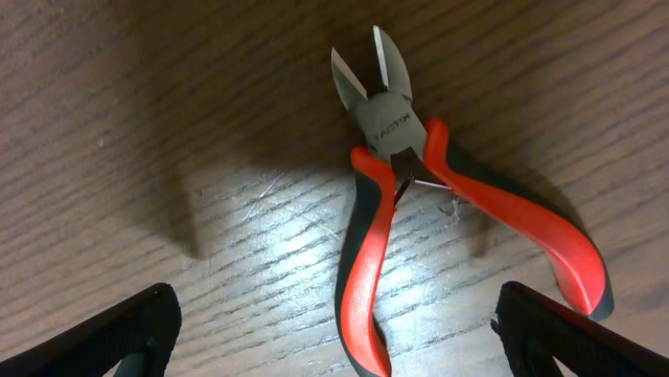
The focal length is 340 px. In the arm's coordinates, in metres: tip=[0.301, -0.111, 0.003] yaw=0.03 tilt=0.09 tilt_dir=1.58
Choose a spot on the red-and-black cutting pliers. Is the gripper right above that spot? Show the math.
Red-and-black cutting pliers: pixel (384, 115)
Spot straight below the gripper: (330, 290)
Error right in the picture ≈ 0.014 m
Error up in the picture ≈ 0.054 m
Picture right, in the arm's axes = (cos(yaw), sin(yaw)) = (cos(0.03), sin(0.03)) = (1.000, 0.030)
Picture up, in the arm's axes = (-sin(yaw), cos(yaw)) = (-0.030, 1.000)
Move = error right × picture right + error up × picture up = 0.014 × (1.000, 0.030) + 0.054 × (-0.030, 1.000) = (0.012, 0.054) m
Target = tip + move = (0.301, -0.111) + (0.012, 0.054) = (0.313, -0.057) m
Length of the move = √(0.012² + 0.054²) = 0.055 m
Lined up (within 0.02 m)? 0.055 ≥ 0.02, so no
